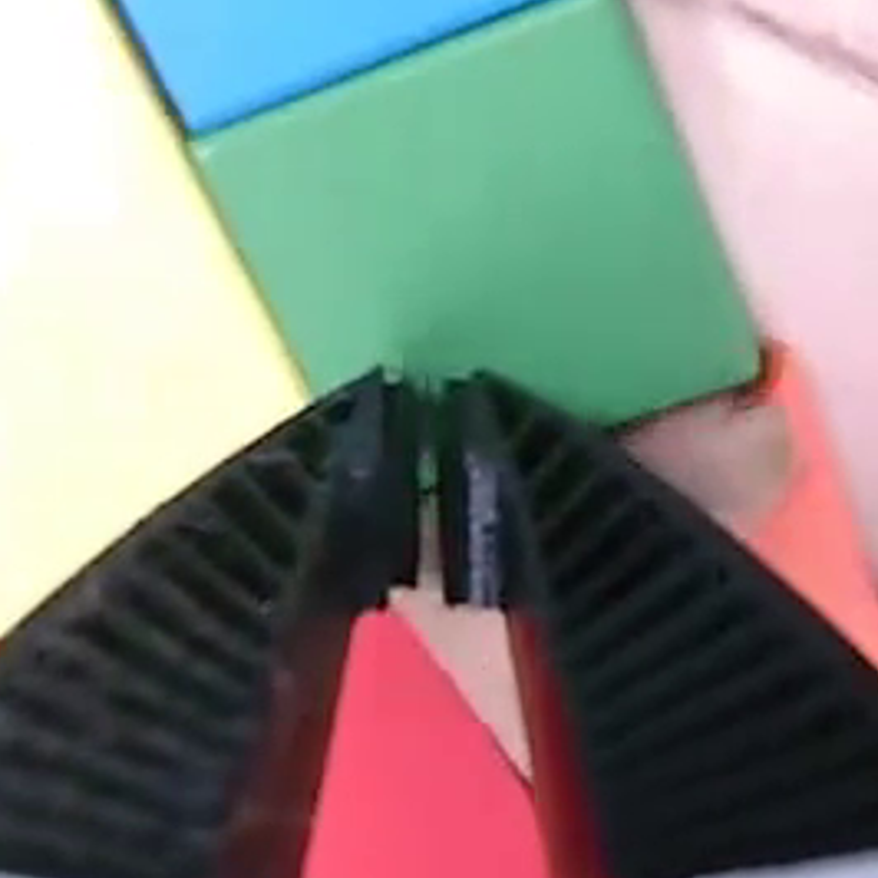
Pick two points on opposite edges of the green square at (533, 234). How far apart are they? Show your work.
Actual span ≈ 3.7 cm
Opposite edges: (284, 335), (691, 172)
Span in pixels = √((691 - 284)² + (335 - 172)²) = 438 px
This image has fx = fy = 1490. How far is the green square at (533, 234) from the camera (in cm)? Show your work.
Distance = focal length · actual span / span in pixels = 1490 · 3.7 / 438 = 12.6 cm
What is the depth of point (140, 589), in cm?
10.2
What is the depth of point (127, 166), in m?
0.13
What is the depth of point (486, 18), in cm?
11.8
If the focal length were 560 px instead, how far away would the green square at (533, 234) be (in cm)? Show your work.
Distance = focal length · actual span / span in pixels = 560 · 3.7 / 438 = 4.7 cm
